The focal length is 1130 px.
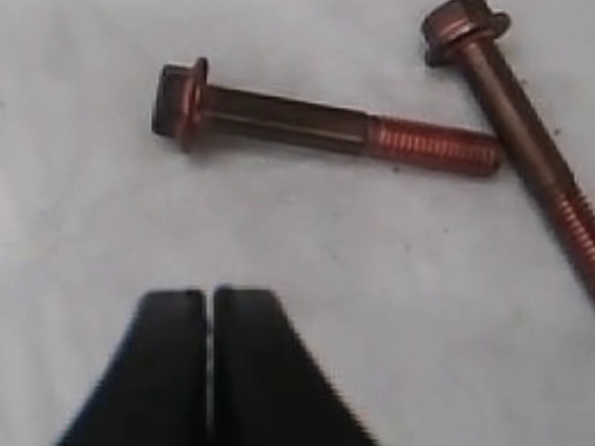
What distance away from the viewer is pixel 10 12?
25.0 cm

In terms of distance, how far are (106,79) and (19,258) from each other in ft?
0.147

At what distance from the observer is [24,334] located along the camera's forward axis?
226 millimetres

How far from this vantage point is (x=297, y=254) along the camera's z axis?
241 mm

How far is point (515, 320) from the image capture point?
243mm

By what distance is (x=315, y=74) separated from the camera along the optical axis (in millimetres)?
256

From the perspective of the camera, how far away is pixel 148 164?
24.2cm

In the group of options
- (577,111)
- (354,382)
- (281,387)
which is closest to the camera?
(281,387)

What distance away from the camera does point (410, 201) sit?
0.249m

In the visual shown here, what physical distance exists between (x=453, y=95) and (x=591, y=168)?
0.033 meters

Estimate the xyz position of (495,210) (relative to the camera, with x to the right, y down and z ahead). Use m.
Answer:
(0.042, -0.003, 0.251)

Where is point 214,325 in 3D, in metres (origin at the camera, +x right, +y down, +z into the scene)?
(-0.008, 0.010, 0.109)

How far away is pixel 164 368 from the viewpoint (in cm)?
9.9

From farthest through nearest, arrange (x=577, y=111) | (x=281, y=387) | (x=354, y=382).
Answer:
(x=577, y=111) > (x=354, y=382) > (x=281, y=387)

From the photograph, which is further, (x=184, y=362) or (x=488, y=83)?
(x=488, y=83)

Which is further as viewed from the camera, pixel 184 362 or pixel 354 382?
pixel 354 382

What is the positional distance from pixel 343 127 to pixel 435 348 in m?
0.048

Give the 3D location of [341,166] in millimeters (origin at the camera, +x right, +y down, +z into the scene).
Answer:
(10, -12, 249)

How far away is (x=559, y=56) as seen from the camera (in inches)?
10.51

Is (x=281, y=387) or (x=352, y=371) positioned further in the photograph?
(x=352, y=371)

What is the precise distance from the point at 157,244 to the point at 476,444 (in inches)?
2.90

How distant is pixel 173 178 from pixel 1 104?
1.63 inches

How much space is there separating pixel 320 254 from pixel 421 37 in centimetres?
5.9
